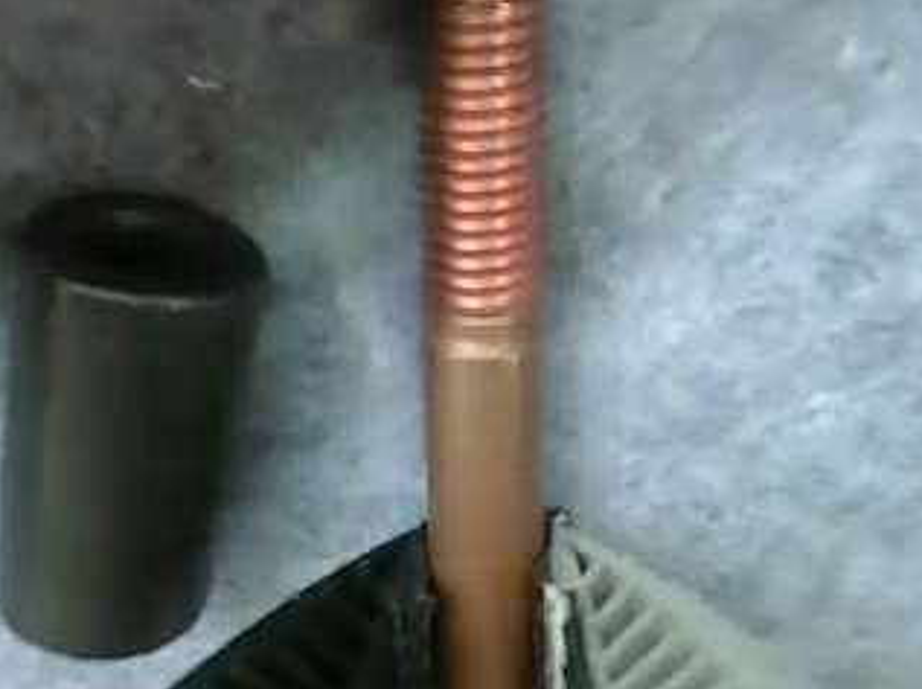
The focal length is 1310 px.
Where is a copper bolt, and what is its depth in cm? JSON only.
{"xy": [478, 251], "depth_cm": 10.1}
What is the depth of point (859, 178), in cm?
10.7
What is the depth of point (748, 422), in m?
0.118
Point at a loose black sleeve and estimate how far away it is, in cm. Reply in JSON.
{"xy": [126, 425], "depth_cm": 9.7}
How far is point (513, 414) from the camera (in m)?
0.107
